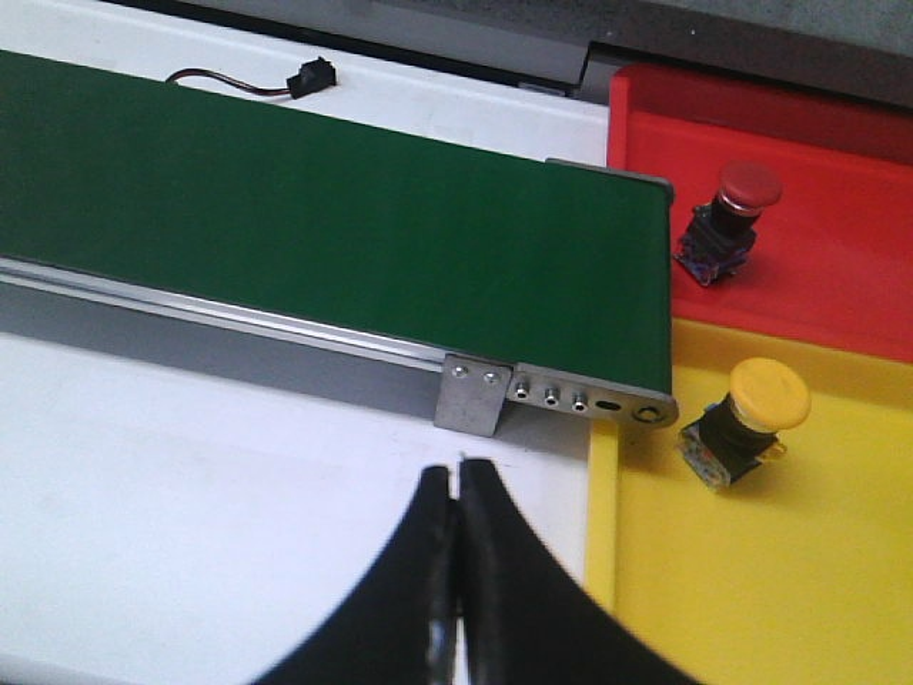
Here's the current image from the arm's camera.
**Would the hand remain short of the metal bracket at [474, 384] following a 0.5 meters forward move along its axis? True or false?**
False.

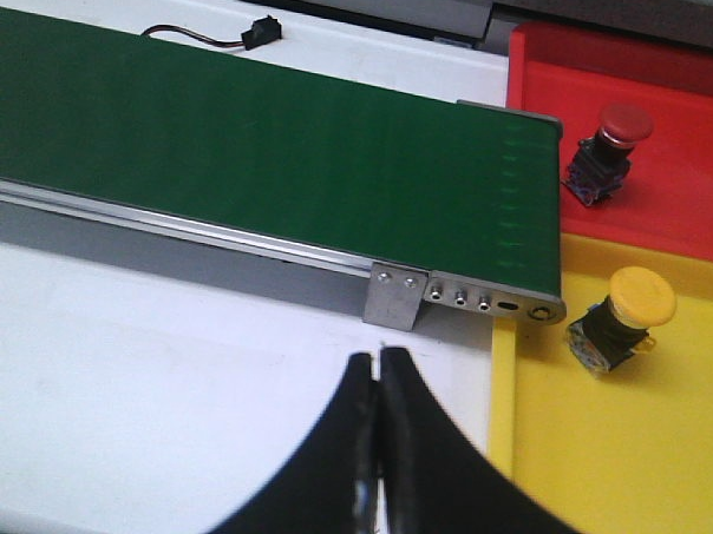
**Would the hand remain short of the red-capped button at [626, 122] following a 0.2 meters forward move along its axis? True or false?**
True.

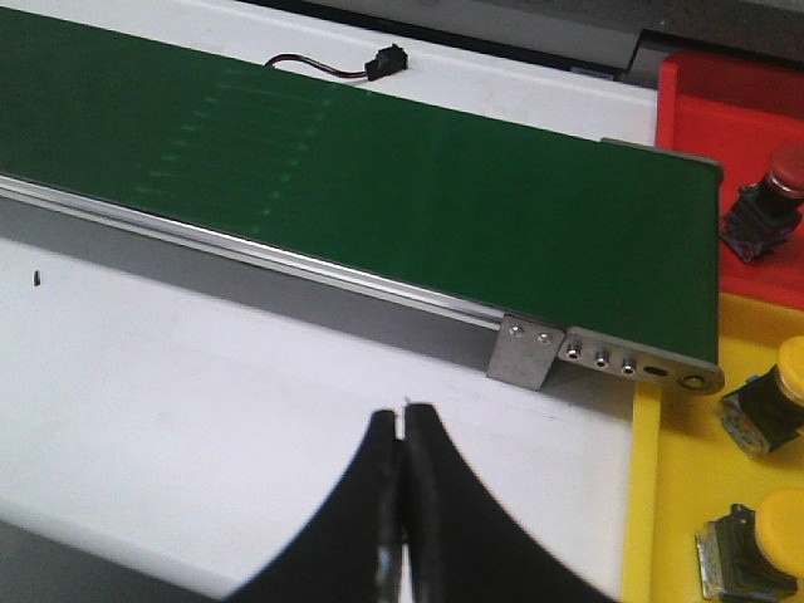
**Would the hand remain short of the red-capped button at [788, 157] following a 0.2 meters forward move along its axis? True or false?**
True.

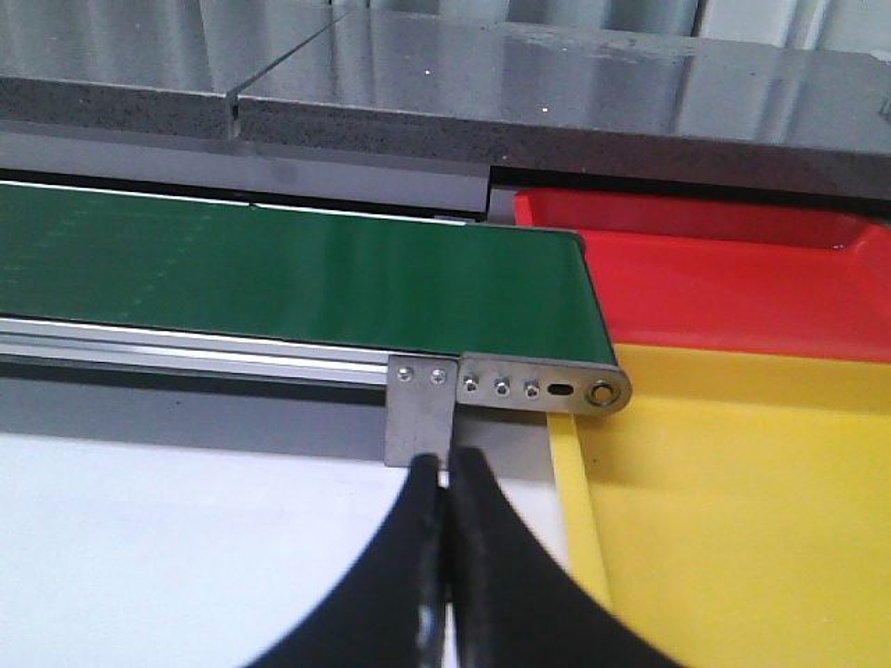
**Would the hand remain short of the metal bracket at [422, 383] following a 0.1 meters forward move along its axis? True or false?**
True.

